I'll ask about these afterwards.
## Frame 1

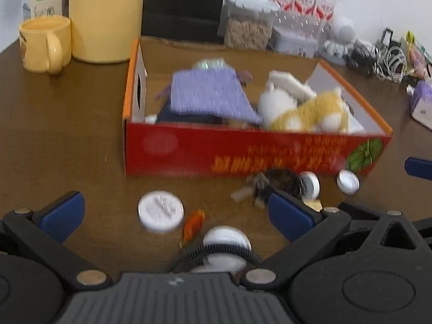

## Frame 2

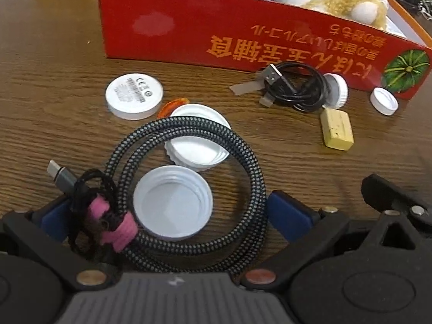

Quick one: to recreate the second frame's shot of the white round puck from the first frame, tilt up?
no

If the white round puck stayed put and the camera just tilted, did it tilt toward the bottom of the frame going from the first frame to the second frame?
yes

